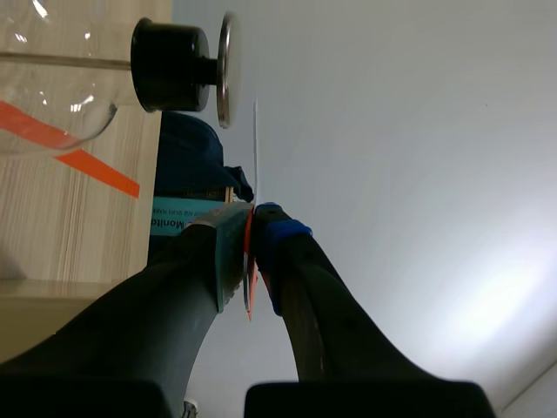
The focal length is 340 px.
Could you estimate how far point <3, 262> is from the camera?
22.8 centimeters

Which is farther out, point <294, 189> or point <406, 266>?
point <406, 266>

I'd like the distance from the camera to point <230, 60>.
14.7 centimeters

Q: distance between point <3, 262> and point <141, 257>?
25.6 centimeters

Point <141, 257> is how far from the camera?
48.2 centimeters

